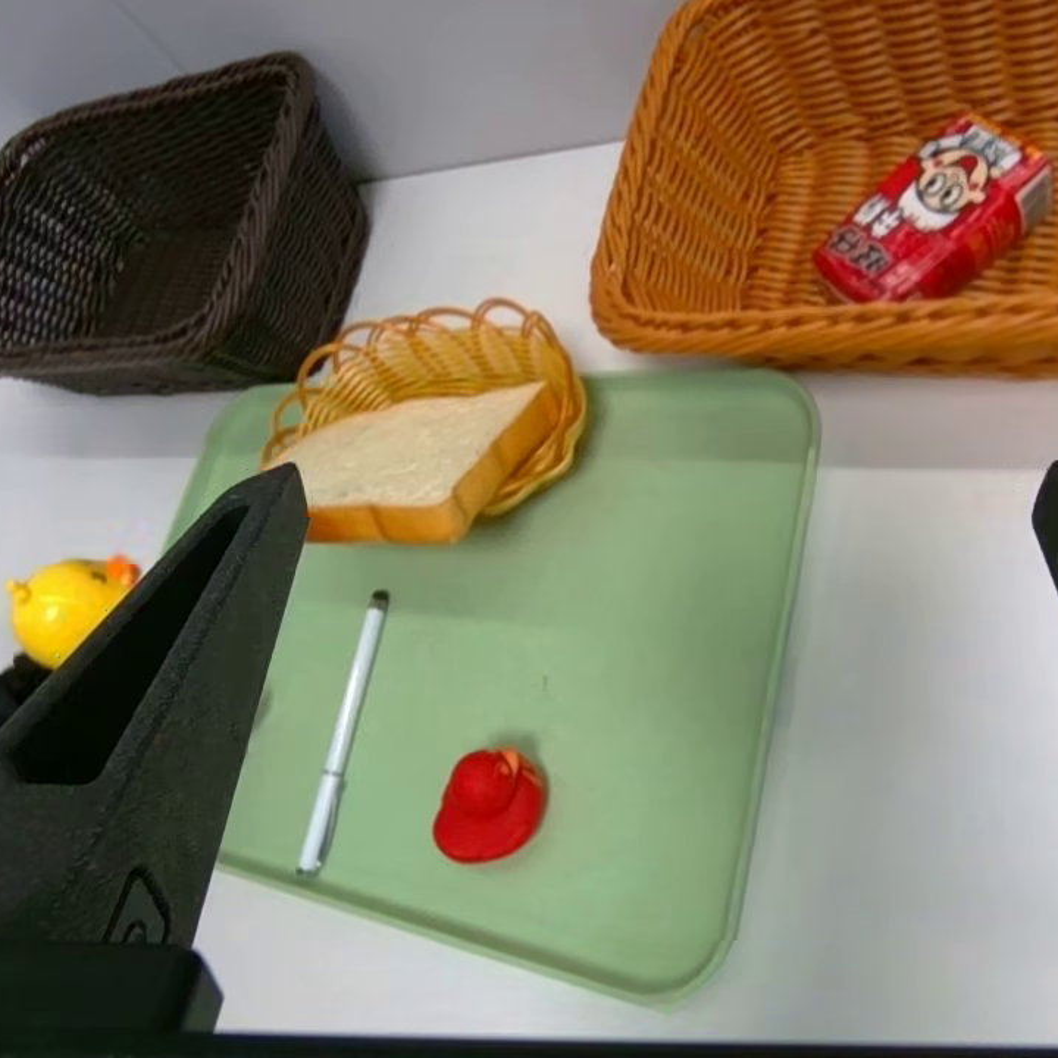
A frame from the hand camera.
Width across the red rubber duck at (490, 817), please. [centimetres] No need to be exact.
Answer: ~4 cm
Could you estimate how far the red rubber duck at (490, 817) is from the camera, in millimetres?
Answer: ~382 mm
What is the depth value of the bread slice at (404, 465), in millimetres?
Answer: ~415 mm
